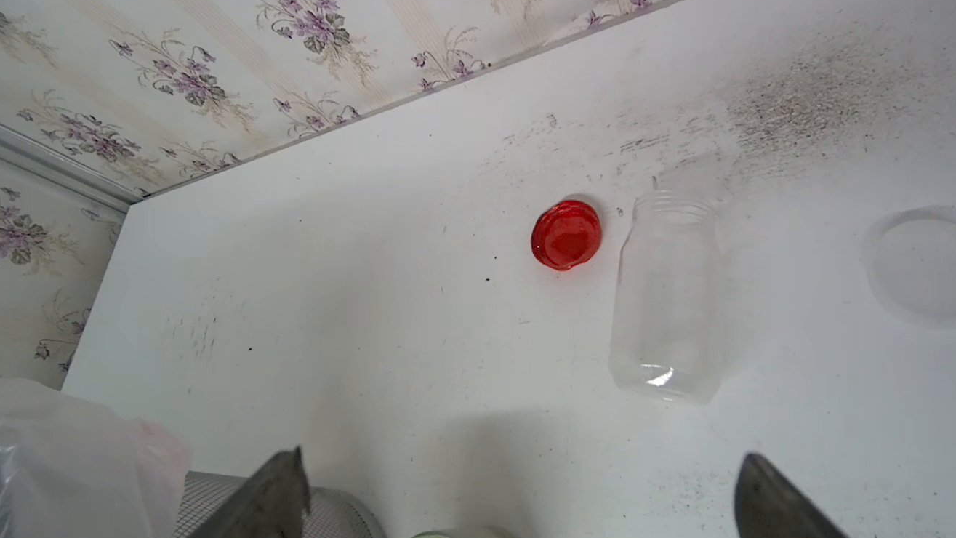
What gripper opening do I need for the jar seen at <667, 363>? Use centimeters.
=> 7.5 centimeters
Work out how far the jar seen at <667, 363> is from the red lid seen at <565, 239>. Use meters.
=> 0.132 meters
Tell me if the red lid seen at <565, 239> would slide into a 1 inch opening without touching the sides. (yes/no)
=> No
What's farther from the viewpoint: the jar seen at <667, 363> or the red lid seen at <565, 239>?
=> The red lid
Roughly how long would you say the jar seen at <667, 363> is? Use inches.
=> 6.0 inches
